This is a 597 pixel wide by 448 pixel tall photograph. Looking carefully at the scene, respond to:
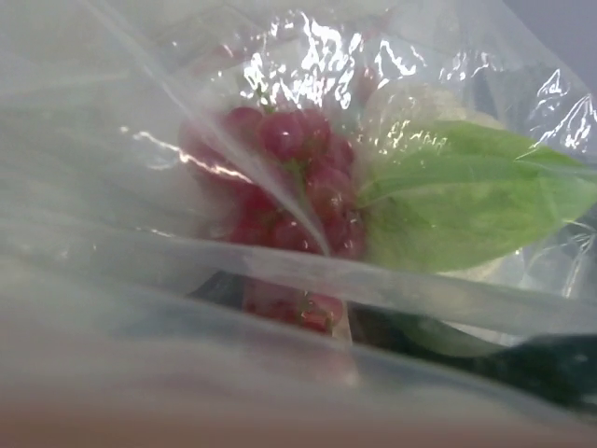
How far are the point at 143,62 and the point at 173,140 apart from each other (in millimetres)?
29

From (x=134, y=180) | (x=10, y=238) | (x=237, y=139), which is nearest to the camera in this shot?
(x=10, y=238)

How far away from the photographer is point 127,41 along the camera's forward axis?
0.12 meters

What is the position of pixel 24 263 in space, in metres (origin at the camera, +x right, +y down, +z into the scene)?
(-0.076, 0.010, 0.100)

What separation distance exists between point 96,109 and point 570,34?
0.41m

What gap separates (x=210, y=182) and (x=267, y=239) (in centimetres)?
3.2

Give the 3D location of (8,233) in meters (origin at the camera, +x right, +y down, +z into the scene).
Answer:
(-0.080, 0.002, 0.099)

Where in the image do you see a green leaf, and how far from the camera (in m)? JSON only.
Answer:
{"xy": [466, 196], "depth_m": 0.149}

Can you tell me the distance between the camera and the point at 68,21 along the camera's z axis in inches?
4.41

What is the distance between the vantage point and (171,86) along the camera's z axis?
13.7 cm

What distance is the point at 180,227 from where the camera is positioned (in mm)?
130

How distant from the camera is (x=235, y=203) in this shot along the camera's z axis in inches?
5.36

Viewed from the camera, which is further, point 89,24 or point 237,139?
point 237,139

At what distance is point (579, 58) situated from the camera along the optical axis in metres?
0.34

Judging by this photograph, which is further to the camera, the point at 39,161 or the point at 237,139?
the point at 237,139

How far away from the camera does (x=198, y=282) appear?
0.13 m

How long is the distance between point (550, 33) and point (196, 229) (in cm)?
39.5

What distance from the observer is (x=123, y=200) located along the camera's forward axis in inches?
4.76
